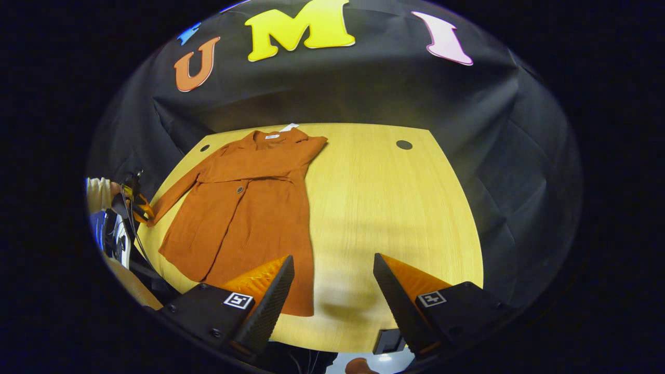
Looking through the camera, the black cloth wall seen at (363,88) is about 0.451 metres away.
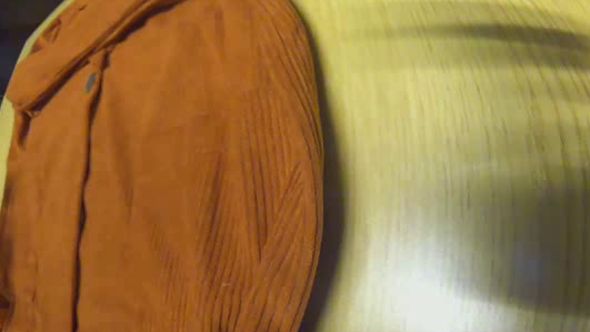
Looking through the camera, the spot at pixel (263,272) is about 0.119 metres away.
